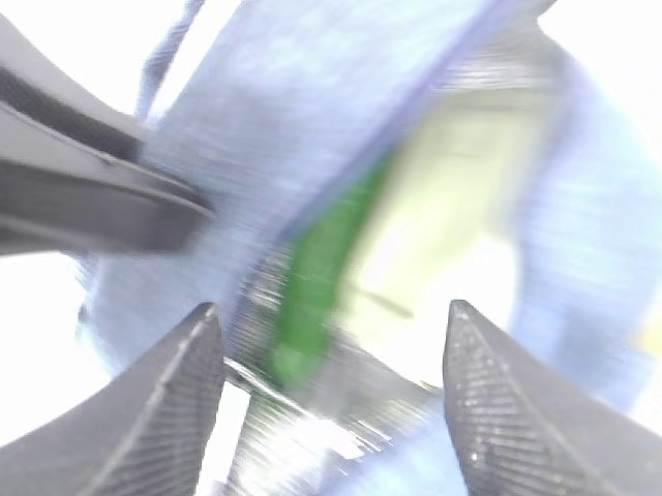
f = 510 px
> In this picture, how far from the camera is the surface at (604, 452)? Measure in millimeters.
64
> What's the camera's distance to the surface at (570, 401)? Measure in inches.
3.1
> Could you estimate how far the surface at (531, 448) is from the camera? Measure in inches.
2.8
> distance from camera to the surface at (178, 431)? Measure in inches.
3.5
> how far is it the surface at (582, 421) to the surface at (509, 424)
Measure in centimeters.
1.1
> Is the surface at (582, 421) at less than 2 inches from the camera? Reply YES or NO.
NO
